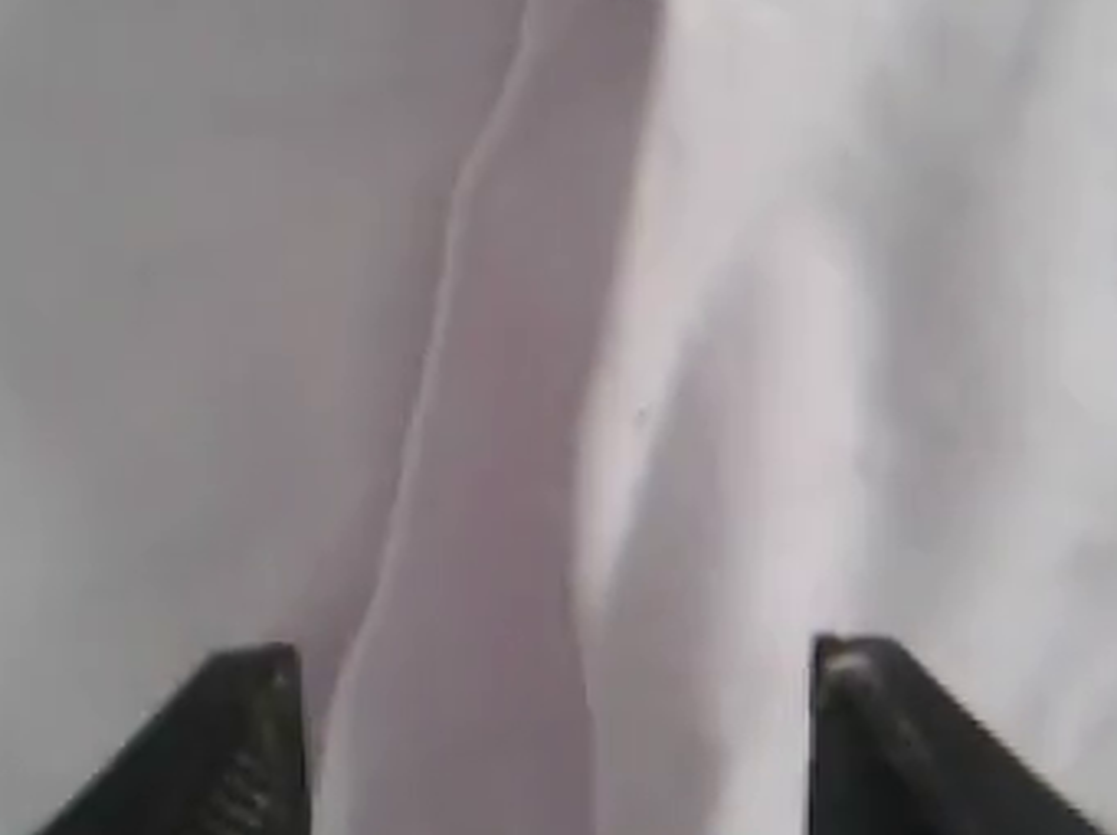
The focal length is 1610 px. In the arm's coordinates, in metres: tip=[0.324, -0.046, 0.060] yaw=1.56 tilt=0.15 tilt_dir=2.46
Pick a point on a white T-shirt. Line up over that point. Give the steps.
White T-shirt: pixel (198, 207)
Going straight down, the gripper lands at: (492, 452)
Offset right in the image ~ -0.033 m
Offset up in the image ~ 0.029 m
Image right, in the arm's axes = (cos(yaw), sin(yaw)) = (cos(1.56), sin(1.56)) = (0.011, 1.000)
Image up, in the arm's axes = (-sin(yaw), cos(yaw)) = (-1.000, 0.011)
Move = offset right * image right + offset up * image up = -0.033 * (0.011, 1.000) + 0.029 * (-1.000, 0.011) = (-0.029, -0.033) m
Target = tip + move = (0.324, -0.046) + (-0.029, -0.033) = (0.295, -0.079) m
Length of the move = sqrt((-0.029)**2 + (-0.033)**2) = 0.044 m
Lined up before moving (within 0.02 m)? 0.044 >= 0.02, so no
